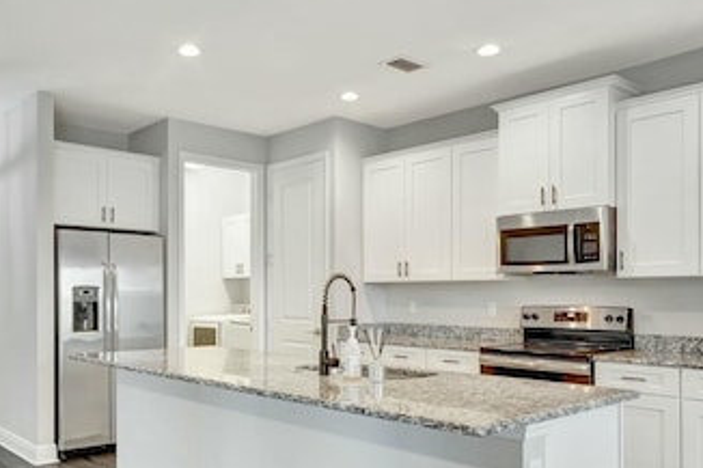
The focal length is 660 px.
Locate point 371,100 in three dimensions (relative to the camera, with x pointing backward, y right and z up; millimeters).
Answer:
(-5246, 130, 1007)

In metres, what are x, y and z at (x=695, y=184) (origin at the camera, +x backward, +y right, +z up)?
(-4.10, 1.94, 0.26)

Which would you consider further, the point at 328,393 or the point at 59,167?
the point at 59,167

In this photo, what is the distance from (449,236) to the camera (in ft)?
17.3

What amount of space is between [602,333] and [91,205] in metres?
3.85

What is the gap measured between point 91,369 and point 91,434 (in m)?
0.50

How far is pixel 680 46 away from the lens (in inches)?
171

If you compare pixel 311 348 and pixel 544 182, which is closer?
pixel 544 182

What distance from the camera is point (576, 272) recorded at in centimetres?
450

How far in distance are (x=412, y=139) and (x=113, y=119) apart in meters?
2.59

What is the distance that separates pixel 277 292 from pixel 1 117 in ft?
9.00

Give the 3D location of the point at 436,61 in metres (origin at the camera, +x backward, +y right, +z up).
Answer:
(-4.44, 0.52, 1.08)

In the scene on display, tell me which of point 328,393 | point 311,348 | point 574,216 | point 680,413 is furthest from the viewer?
point 311,348

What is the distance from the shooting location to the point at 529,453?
6.63ft

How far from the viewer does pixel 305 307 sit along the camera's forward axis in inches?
223

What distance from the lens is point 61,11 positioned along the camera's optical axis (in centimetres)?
341

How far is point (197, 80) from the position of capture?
460 cm

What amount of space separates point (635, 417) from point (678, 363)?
1.26 feet

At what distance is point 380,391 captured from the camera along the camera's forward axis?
94.2 inches

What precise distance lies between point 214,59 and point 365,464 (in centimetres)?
278

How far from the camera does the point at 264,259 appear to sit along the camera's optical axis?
237 inches

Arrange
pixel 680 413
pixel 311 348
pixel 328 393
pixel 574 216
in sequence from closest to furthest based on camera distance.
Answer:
pixel 328 393
pixel 680 413
pixel 574 216
pixel 311 348

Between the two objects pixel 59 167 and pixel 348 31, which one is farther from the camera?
pixel 59 167
